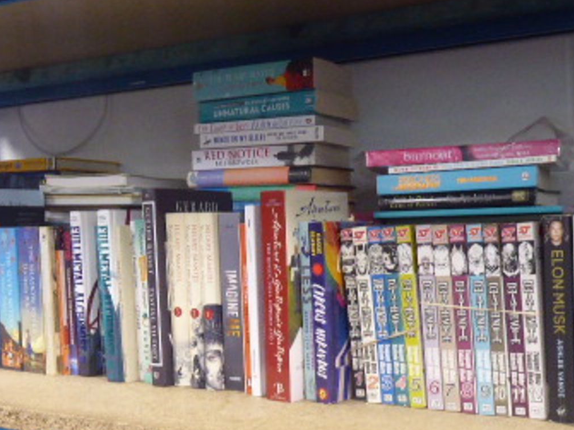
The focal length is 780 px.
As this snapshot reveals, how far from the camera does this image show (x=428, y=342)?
74 centimetres

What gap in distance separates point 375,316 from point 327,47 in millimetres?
556

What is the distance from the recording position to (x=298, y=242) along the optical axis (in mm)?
793

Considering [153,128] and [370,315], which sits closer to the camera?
[370,315]

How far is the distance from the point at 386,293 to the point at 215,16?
56cm

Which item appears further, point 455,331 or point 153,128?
point 153,128

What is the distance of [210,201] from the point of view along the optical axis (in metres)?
0.94

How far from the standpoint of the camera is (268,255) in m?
0.80

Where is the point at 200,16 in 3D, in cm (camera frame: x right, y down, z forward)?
(-12, -28, 114)

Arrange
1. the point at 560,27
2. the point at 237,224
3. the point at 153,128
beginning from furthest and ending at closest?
1. the point at 153,128
2. the point at 560,27
3. the point at 237,224

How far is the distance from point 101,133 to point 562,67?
0.83m

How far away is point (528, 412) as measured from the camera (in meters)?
0.70

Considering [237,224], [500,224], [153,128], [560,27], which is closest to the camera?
[500,224]

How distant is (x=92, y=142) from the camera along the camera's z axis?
1.50 metres

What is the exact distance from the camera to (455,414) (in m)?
0.72

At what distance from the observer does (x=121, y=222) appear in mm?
905

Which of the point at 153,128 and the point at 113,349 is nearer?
the point at 113,349

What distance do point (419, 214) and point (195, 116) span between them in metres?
0.62

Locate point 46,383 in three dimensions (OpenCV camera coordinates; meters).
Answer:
(-0.29, 0.20, 0.91)

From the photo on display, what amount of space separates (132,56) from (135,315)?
618 mm

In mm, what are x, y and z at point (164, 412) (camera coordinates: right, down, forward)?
(-121, 195, 754)

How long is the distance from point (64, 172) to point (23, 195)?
0.53 ft

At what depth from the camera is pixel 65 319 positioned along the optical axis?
3.16 ft
